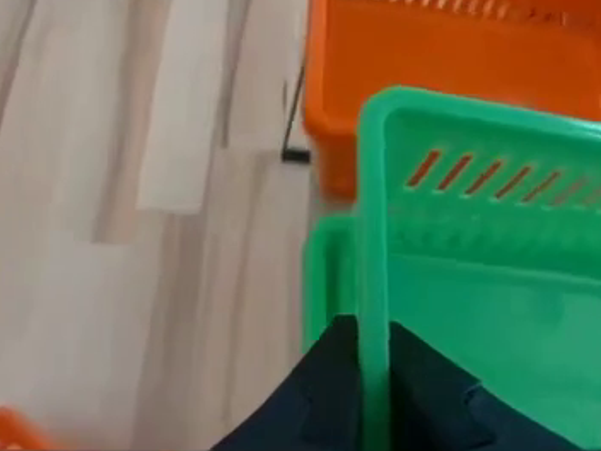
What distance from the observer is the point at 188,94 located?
399mm

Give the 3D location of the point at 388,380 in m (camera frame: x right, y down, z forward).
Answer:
(0.013, 0.023, 0.083)

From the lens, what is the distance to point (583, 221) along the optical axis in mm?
151

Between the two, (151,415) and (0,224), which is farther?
(0,224)

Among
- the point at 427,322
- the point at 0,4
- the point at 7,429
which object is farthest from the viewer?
the point at 0,4

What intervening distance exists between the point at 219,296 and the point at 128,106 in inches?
5.87

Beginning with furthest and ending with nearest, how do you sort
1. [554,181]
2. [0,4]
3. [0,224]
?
[0,4] → [0,224] → [554,181]

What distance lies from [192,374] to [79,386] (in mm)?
63

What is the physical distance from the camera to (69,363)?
1.048 ft

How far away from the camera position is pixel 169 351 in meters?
0.33

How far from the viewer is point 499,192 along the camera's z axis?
139 mm

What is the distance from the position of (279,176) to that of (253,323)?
0.341 feet

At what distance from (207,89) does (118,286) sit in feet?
0.51

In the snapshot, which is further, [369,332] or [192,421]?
[192,421]

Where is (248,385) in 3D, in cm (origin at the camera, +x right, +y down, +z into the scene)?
(-3.1, 9.5, 32.9)

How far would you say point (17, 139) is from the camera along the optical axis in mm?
368

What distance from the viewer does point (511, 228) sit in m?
0.15

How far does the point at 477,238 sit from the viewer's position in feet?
0.51

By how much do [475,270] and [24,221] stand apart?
0.945 ft

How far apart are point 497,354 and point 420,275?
32 millimetres

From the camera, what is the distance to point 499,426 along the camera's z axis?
6.2cm

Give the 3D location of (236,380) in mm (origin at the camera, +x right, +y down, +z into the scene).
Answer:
(-38, 92, 329)

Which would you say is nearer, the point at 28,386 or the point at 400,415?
the point at 400,415
